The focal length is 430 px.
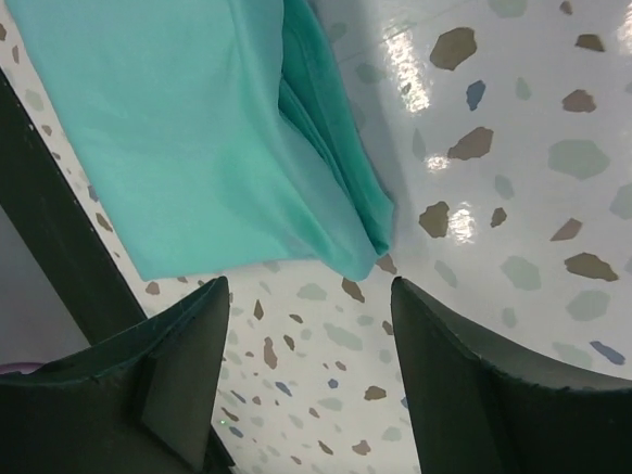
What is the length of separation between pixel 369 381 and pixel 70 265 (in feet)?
0.961

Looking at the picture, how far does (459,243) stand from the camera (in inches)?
8.22

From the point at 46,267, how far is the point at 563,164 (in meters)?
0.440

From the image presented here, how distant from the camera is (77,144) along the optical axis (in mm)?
246

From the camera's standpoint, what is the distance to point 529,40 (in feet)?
0.522

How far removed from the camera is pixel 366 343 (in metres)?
0.267

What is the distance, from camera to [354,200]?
0.213 meters

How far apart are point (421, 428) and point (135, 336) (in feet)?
0.243

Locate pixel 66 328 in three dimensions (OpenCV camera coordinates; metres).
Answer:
(-0.268, 0.098, 0.453)

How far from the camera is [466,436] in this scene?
0.256 ft

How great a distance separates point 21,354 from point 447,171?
608 millimetres

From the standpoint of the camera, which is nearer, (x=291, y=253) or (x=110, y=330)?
(x=291, y=253)

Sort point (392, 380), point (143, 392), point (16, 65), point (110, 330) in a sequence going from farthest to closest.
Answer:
1. point (110, 330)
2. point (16, 65)
3. point (392, 380)
4. point (143, 392)

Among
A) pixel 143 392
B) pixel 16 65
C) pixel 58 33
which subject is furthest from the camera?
pixel 16 65

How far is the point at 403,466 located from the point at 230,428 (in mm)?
171

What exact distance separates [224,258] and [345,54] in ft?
0.432

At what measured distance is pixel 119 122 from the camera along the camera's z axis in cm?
22.5

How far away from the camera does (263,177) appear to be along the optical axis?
215 millimetres

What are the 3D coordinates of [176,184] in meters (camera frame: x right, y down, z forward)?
(-0.078, -0.029, 0.238)

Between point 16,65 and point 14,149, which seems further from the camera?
point 14,149

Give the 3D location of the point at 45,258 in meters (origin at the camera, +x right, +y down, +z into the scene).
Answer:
(-0.261, 0.021, 0.405)

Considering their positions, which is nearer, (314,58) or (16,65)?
(314,58)

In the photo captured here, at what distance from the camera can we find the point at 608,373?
203 millimetres
